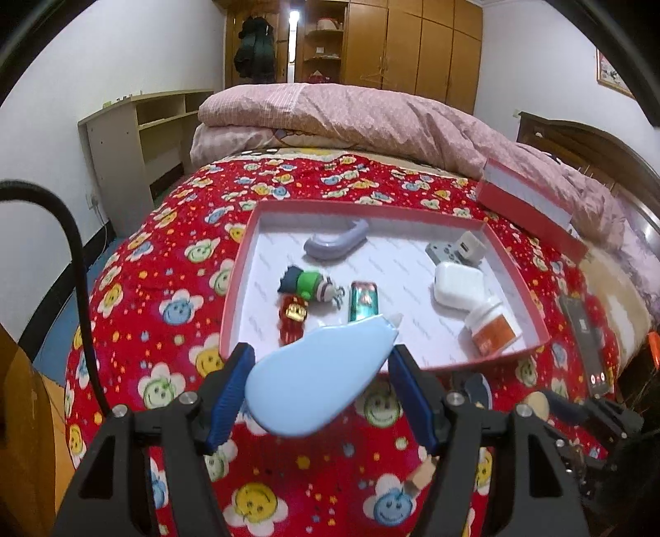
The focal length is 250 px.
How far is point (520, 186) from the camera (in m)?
0.428
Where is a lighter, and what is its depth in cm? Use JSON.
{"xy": [363, 291], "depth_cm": 20.6}
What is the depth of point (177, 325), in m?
0.183
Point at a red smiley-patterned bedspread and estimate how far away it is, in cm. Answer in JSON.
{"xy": [159, 291], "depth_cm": 20.2}
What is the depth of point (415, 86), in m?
2.031
